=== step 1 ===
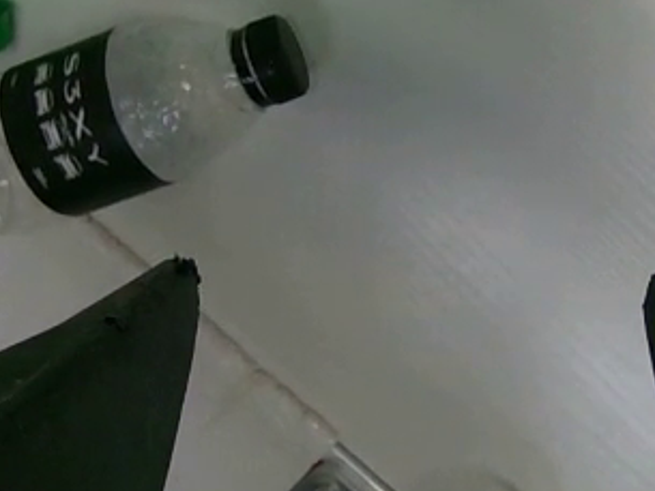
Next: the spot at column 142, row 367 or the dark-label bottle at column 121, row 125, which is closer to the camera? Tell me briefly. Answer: That would be the spot at column 142, row 367.
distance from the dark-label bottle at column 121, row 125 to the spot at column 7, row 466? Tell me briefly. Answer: It comes to 222 millimeters.
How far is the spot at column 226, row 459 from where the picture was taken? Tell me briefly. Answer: Maybe 398 millimeters.
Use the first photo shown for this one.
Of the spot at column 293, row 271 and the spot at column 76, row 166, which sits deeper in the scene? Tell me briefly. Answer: The spot at column 293, row 271 sits farther back.
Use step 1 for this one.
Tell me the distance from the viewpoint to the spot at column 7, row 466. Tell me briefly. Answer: 90 millimeters from the camera.
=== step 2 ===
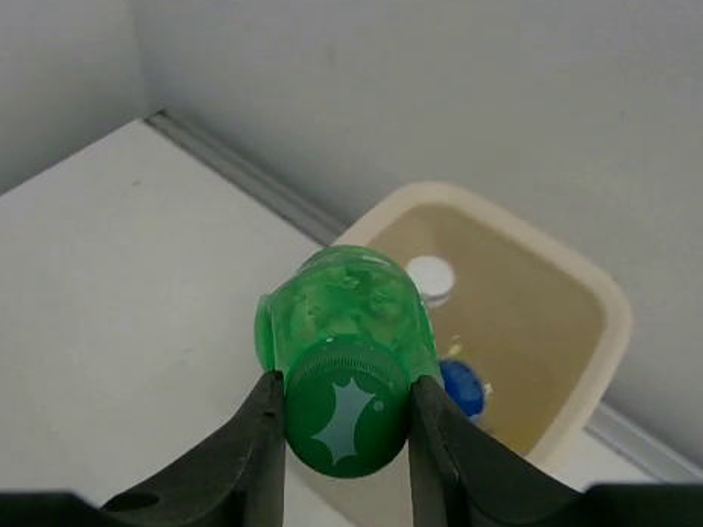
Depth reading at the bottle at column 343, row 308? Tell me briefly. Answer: The bottle at column 343, row 308 sits about 154 millimeters away.
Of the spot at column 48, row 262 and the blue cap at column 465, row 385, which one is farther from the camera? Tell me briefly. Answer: The spot at column 48, row 262 is further.
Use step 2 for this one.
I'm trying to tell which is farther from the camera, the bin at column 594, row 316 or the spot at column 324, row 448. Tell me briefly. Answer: The bin at column 594, row 316, by depth.
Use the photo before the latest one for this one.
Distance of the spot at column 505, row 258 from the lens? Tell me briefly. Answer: It's about 329 millimeters away.
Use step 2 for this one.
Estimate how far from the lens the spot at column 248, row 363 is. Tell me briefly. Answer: Somewhere near 658 millimeters.
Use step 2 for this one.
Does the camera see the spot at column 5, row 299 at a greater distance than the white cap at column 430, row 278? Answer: Yes.
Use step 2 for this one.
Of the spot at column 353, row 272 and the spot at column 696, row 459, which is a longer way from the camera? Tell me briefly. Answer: The spot at column 696, row 459, I'd say.
